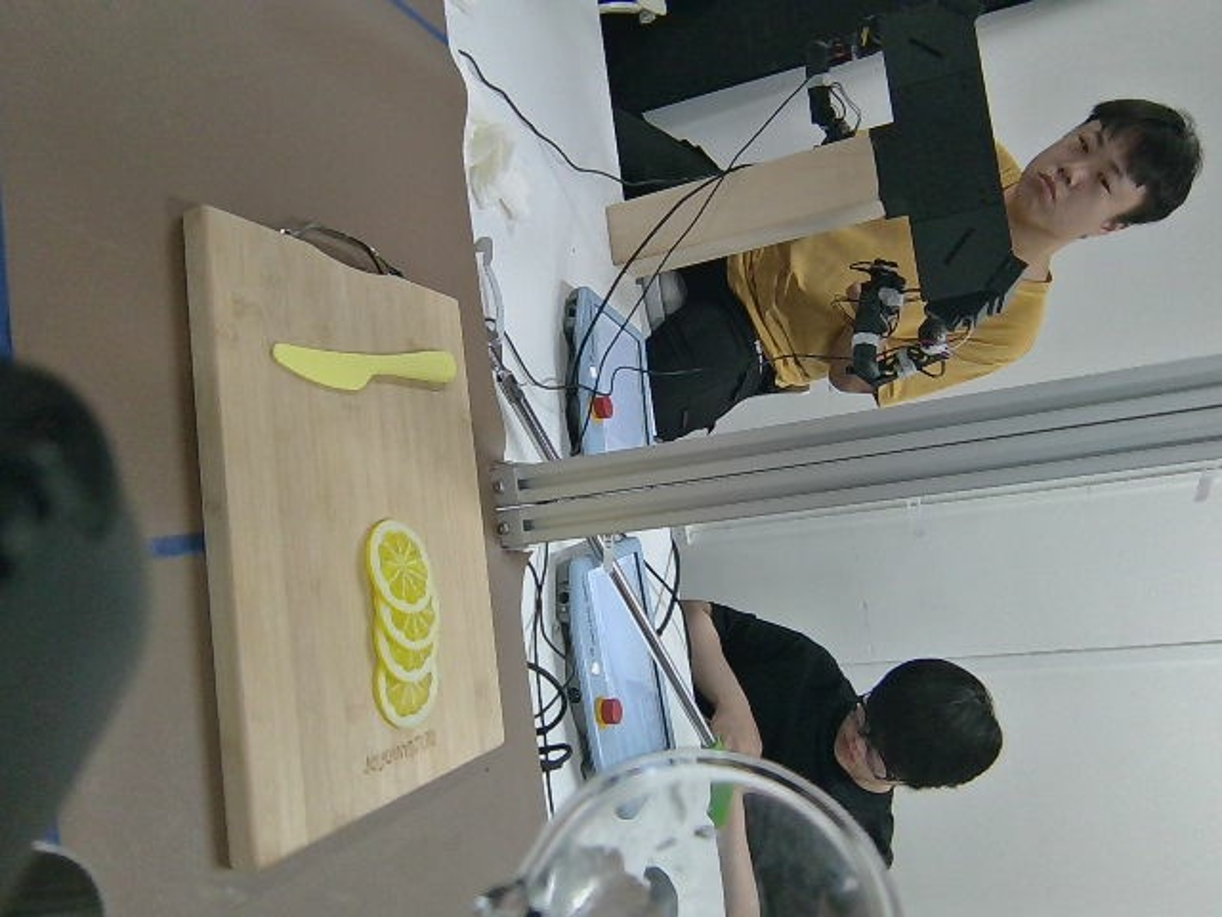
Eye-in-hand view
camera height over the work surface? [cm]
It's 36.6 centimeters up.
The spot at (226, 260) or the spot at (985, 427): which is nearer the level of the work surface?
It's the spot at (226, 260).
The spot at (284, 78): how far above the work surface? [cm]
Its height is 0.0 centimeters.
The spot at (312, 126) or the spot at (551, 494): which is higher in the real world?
It's the spot at (551, 494).
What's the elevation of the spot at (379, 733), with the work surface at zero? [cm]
It's 1.6 centimeters up.
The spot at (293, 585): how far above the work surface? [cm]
It's 1.7 centimeters up.
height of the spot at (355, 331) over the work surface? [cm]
Its height is 1.7 centimeters.
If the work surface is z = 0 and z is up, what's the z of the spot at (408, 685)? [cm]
It's 2.1 centimeters up.
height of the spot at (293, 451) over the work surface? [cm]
It's 1.7 centimeters up.
